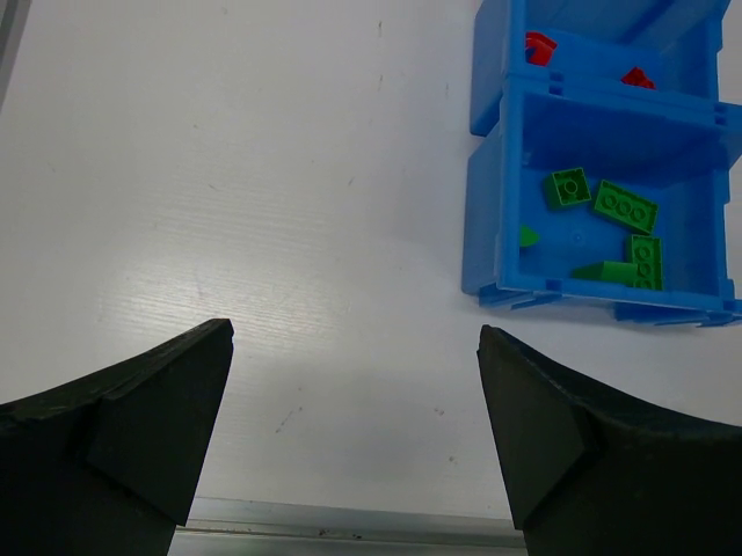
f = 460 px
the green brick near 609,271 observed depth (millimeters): 374
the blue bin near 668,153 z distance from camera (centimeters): 38.1
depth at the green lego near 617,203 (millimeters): 425
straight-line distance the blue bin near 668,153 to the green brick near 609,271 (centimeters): 11.4
